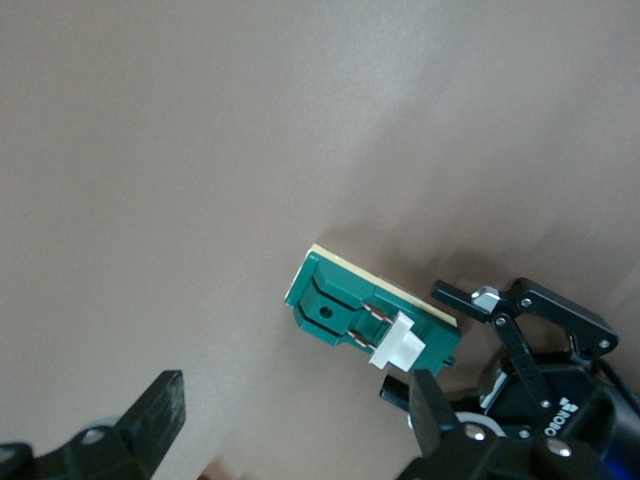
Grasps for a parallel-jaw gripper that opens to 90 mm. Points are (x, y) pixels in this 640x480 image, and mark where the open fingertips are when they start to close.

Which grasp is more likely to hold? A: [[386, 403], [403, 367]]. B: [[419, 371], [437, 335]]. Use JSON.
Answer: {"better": "A", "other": "misses"}

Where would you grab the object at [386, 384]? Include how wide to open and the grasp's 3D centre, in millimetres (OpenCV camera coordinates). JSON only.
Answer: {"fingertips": [[384, 406], [403, 363]], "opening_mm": 42, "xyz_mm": [55, 111, 297]}

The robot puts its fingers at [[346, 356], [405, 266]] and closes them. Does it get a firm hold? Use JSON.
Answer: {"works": true}

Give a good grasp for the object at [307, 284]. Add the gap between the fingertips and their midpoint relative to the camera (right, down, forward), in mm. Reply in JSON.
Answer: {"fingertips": [[355, 349], [398, 275]], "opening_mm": 66, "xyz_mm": [38, 51, 274]}

